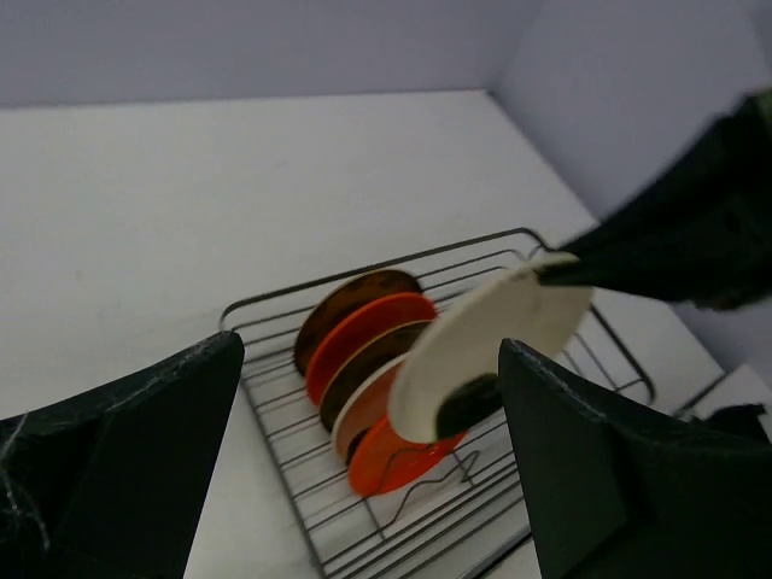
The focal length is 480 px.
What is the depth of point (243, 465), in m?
0.435
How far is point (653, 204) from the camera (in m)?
0.216
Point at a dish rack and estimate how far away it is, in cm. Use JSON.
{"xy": [454, 521], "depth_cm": 47.1}
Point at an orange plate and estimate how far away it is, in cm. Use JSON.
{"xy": [395, 310], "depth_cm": 41.9}
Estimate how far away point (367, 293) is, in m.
0.426
